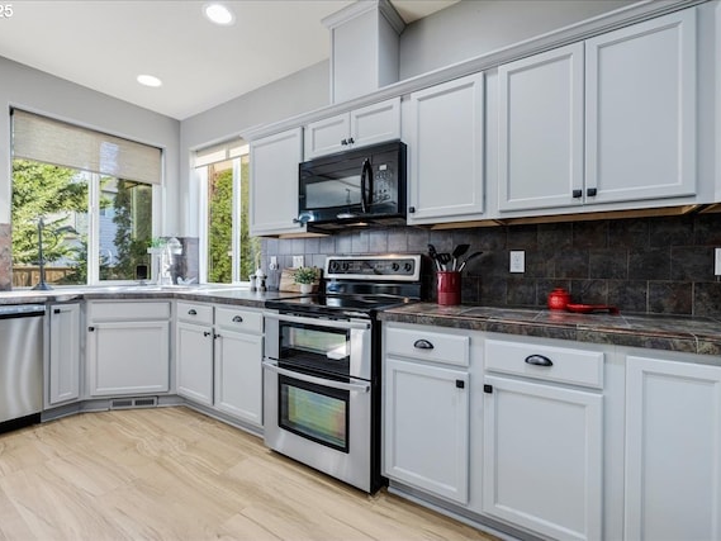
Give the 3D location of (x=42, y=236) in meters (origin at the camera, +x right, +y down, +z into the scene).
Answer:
(-2.70, -0.29, 3.11)

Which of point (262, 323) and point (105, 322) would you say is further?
point (105, 322)

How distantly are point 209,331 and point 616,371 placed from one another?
241 centimetres

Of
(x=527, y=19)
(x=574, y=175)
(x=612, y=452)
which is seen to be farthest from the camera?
(x=527, y=19)

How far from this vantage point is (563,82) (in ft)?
5.41

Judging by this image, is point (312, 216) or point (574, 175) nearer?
point (574, 175)

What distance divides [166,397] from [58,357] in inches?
31.6

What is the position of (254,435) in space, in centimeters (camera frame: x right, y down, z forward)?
(-72, 112, 250)

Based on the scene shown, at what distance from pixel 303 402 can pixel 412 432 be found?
0.66m

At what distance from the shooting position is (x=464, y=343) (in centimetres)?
159

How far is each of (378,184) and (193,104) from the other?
2.57 metres

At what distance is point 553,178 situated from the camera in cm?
168

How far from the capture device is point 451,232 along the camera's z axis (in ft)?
7.46

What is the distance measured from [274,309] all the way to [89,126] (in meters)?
2.74

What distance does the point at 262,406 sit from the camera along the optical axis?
7.66 feet

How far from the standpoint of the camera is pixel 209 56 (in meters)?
2.84

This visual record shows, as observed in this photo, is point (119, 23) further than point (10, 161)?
No

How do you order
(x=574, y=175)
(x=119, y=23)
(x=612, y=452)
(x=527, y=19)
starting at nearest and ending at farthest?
1. (x=612, y=452)
2. (x=574, y=175)
3. (x=527, y=19)
4. (x=119, y=23)

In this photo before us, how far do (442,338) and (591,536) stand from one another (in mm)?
864

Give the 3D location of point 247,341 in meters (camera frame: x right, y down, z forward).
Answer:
(-0.74, 0.46, 2.40)

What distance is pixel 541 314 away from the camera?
1.66m

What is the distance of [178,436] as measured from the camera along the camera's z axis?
2.46 m

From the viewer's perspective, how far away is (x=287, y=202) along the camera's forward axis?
2.69 meters
